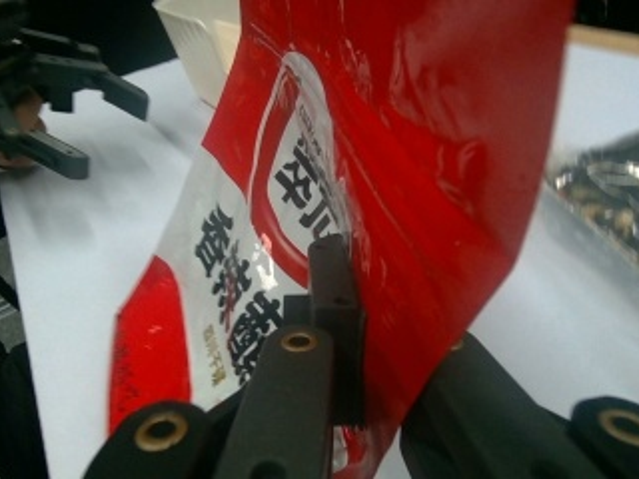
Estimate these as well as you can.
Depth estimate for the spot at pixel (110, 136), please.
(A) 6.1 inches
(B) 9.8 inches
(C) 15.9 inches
C

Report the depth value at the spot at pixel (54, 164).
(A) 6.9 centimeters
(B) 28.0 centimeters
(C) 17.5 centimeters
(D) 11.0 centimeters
B

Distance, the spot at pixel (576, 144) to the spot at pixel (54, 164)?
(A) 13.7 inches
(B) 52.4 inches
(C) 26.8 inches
A

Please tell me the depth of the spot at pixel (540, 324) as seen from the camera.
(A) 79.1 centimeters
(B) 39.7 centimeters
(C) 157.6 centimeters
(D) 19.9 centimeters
D

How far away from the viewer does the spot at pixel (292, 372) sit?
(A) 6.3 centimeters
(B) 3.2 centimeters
A

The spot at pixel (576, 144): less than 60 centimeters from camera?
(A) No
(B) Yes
B

